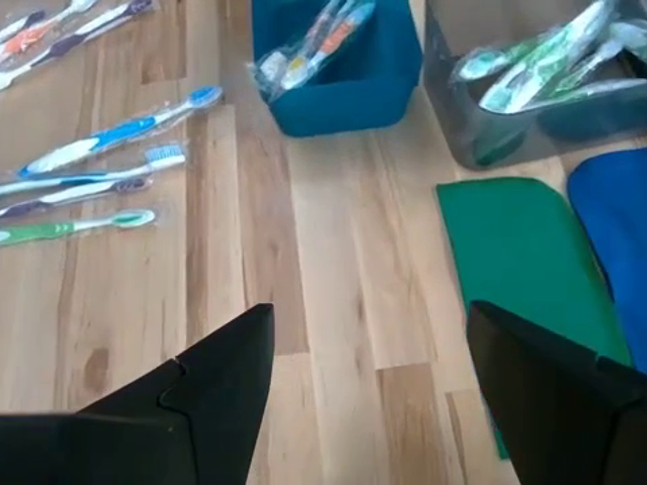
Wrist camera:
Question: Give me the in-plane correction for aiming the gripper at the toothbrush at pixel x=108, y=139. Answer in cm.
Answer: Left 21.0 centimetres, up 0.7 centimetres.

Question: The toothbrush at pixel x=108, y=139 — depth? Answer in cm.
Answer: 37.6 centimetres.

